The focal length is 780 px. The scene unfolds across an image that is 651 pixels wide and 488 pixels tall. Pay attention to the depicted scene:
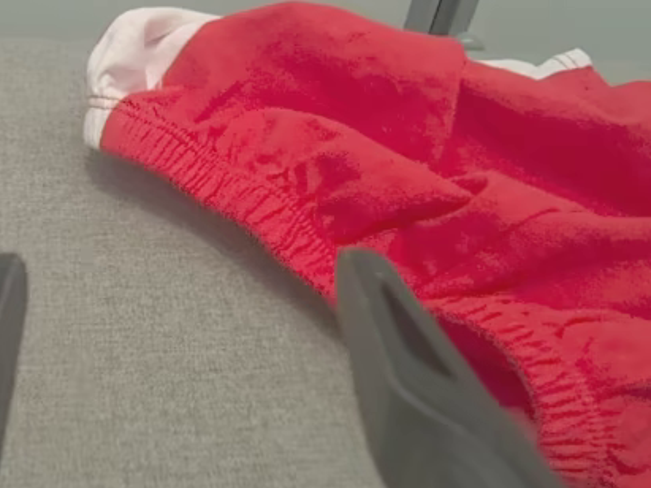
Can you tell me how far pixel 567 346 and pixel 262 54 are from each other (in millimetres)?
140

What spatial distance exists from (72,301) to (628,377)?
0.14 metres

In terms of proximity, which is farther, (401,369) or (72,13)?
(72,13)

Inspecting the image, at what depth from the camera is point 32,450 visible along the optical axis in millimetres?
176

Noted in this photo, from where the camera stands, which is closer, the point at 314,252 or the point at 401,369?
the point at 401,369

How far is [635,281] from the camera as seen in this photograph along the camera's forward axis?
0.748 feet

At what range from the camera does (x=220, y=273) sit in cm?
23.3

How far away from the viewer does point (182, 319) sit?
0.22 metres

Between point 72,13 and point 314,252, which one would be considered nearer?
point 314,252

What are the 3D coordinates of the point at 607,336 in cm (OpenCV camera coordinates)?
(6.2, 2.1, 19.2)

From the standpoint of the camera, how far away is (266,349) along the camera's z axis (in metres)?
0.21

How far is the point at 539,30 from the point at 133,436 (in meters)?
0.66

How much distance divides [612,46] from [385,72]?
59.1 centimetres

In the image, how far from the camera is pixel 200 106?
0.26 m

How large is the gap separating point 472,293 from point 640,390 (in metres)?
0.05

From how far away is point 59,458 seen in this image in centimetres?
17.6

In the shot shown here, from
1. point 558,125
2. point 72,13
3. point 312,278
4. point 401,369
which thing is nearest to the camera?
point 401,369

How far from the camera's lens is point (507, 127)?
26.6cm

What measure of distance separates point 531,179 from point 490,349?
0.309 ft

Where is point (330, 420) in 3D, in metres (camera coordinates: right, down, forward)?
(0.000, 0.044, 0.202)

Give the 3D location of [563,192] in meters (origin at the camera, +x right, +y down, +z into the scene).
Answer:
(0.076, -0.017, 0.271)

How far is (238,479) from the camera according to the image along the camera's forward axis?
0.602 feet

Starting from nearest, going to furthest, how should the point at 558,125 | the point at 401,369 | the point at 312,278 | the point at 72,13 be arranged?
1. the point at 401,369
2. the point at 312,278
3. the point at 558,125
4. the point at 72,13
